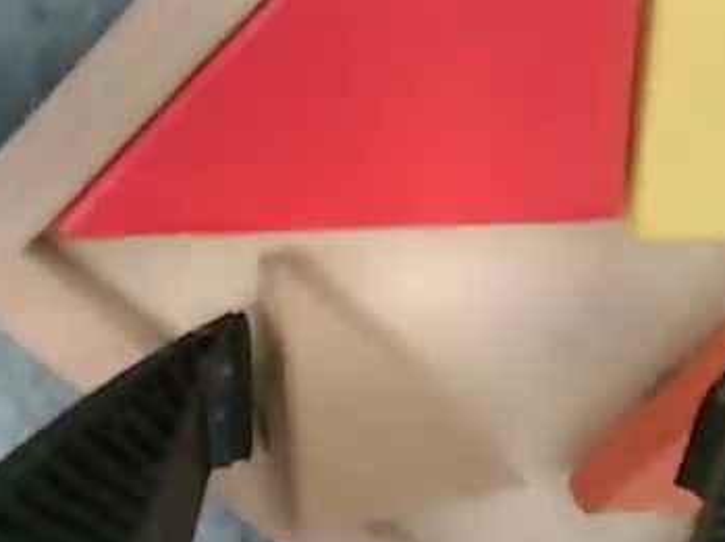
> What distance is the large red triangle at <437, 52> from the camera at?
Approx. 10.8 cm.
> How far away does the surface at <601, 511> sit from the point where this was shot?
Approx. 13.4 cm.
> The surface at <347, 441> and the surface at <92, 416>: which one is nearer to the camera?
The surface at <92, 416>.
